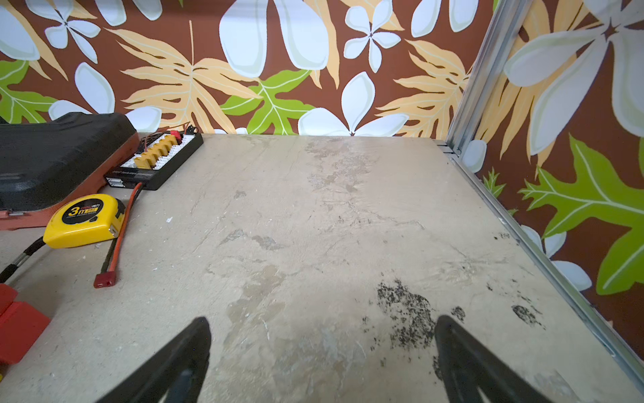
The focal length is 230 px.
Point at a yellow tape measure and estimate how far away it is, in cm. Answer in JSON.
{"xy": [88, 221], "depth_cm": 22.9}
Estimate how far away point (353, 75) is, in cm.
42.4
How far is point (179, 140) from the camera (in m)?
0.378
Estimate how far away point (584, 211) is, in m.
0.269
